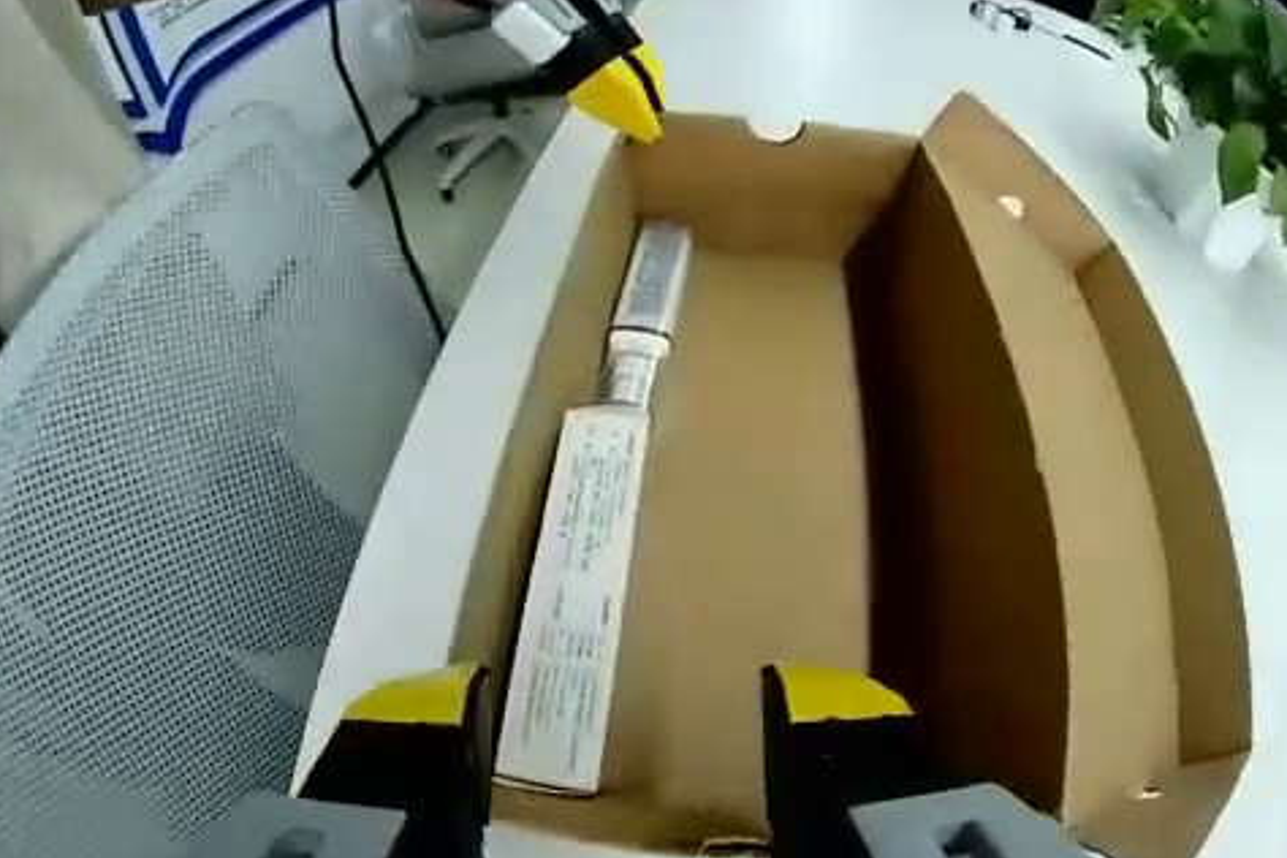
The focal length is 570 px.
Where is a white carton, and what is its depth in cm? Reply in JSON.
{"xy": [571, 625], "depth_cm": 14.7}
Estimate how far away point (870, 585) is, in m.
0.205
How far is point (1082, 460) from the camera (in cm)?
15.2
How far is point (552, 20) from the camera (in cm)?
20.1
